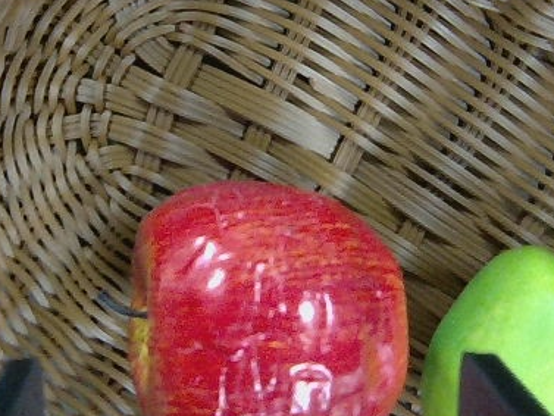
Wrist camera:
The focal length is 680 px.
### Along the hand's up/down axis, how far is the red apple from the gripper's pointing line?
Up 5 millimetres.

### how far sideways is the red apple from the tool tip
Right 5 millimetres.

